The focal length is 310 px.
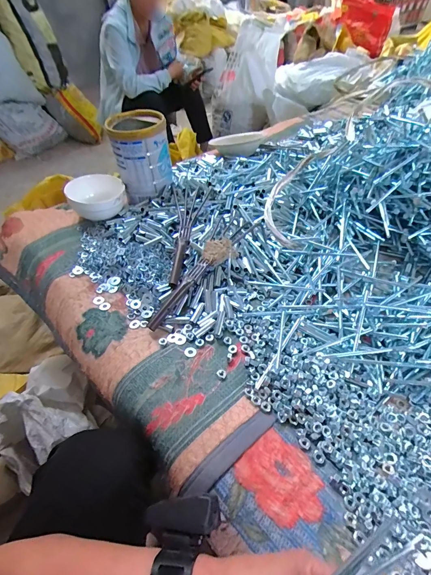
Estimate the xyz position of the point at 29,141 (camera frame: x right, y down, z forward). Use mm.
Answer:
(-1197, -941, 1972)

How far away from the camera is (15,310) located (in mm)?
1021

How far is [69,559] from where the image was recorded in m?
0.280

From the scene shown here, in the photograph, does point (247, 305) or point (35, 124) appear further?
point (35, 124)

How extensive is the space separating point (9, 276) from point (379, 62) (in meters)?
1.983

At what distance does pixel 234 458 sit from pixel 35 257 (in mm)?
545

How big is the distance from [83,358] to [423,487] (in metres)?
0.500

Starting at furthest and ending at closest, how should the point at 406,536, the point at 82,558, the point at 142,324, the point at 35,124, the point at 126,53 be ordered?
the point at 35,124 → the point at 126,53 → the point at 142,324 → the point at 406,536 → the point at 82,558

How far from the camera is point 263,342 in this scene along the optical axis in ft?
1.624

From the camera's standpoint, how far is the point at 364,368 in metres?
0.461

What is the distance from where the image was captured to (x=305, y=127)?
106.8 cm

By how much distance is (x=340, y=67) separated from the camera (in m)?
1.663

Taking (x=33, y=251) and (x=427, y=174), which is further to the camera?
(x=33, y=251)

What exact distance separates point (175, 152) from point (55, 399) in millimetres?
1170

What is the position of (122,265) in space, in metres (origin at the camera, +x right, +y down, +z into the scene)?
(-0.182, -0.043, 0.600)

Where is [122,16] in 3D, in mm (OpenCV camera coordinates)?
(-433, -1263, 1427)

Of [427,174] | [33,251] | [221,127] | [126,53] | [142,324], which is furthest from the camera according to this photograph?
[221,127]

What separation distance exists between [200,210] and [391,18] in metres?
1.935

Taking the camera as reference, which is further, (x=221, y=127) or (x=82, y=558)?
(x=221, y=127)

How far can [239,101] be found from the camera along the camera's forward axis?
169.6cm

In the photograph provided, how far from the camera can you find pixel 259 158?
852mm

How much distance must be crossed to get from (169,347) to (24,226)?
46.8cm

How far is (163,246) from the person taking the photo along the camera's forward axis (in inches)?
24.49
